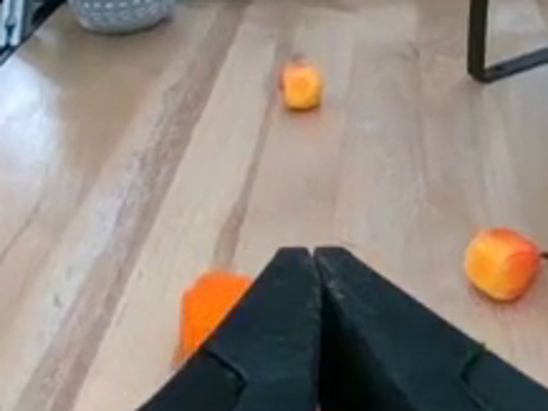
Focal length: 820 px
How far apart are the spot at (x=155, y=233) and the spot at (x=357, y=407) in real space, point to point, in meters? roughly 0.346 m
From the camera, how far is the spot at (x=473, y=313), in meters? Depth: 0.353 m.
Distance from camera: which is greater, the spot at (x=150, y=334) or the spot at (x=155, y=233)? The spot at (x=155, y=233) lies farther out.
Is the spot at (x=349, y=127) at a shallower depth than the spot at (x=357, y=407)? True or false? false
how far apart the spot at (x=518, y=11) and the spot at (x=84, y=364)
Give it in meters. Approximately 0.454 m.
